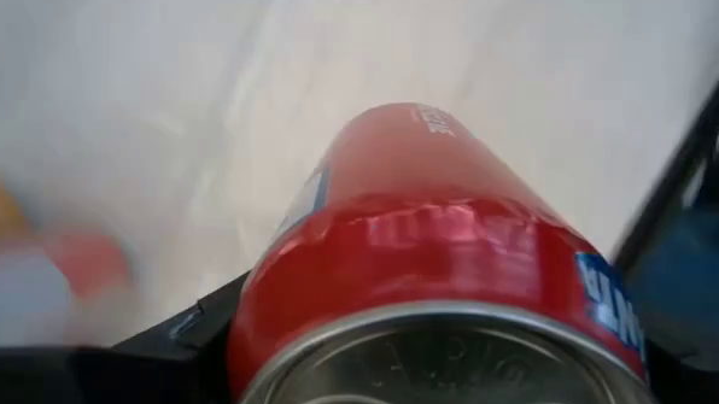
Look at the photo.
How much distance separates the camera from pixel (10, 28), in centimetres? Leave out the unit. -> 24.5
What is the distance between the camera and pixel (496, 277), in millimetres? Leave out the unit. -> 51
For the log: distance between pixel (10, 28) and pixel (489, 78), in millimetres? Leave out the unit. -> 306
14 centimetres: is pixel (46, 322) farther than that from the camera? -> Yes.
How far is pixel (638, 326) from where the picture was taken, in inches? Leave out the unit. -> 2.5
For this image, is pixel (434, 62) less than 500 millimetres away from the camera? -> Yes.
